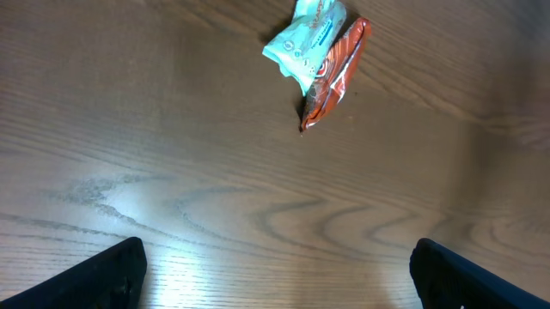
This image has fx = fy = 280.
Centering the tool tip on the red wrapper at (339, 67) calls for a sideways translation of 8.2cm right.
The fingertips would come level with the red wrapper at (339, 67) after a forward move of 31.0cm.
